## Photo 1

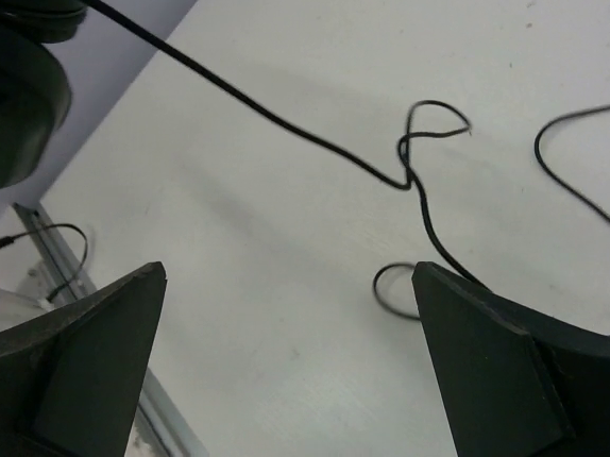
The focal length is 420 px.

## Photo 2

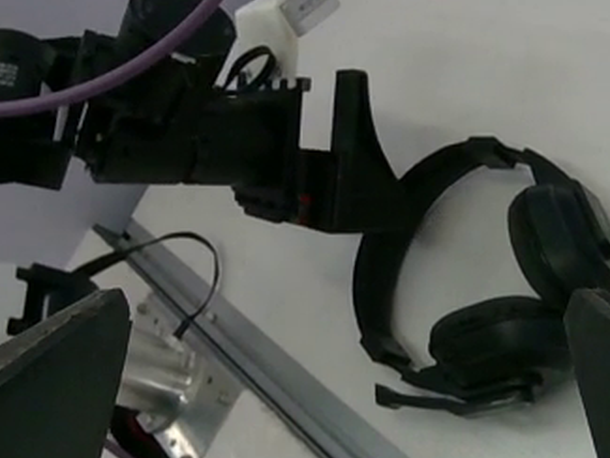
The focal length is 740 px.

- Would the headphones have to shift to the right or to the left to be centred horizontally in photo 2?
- left
